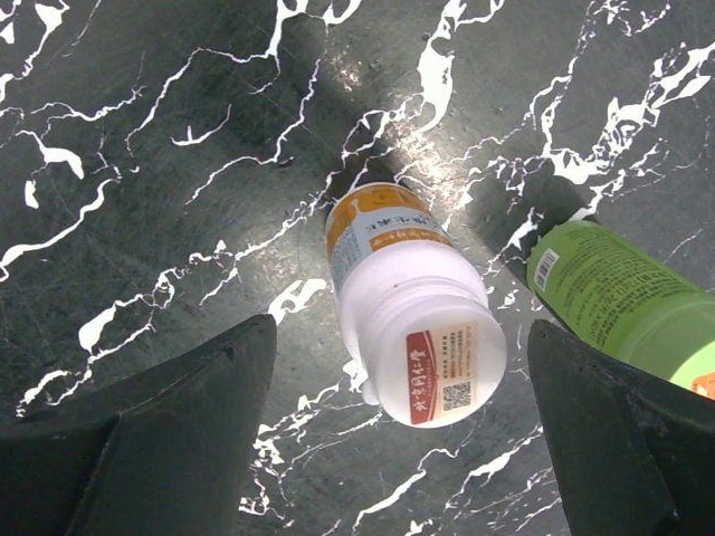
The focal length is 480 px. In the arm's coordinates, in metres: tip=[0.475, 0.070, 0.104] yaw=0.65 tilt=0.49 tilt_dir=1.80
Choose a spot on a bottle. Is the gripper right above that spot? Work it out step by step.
Bottle: at (420, 329)
Spot straight below the gripper: (399, 329)
Error right in the image: about 0.000 m
Error up in the image: about 0.015 m
Image right, in the arm's axes = (cos(yaw), sin(yaw)) = (cos(0.65), sin(0.65)) = (0.796, 0.605)
Image up, in the arm's axes = (-sin(yaw), cos(yaw)) = (-0.605, 0.796)
Move = error right * image right + error up * image up = 0.000 * (0.796, 0.605) + 0.015 * (-0.605, 0.796) = (-0.009, 0.012) m
New position = tip + move = (0.475, 0.070) + (-0.009, 0.012) = (0.466, 0.082) m
Distance to move = sqrt((-0.009)^2 + 0.012^2) = 0.015 m
Lined up (within 0.02 m)? 0.015 < 0.02, so yes
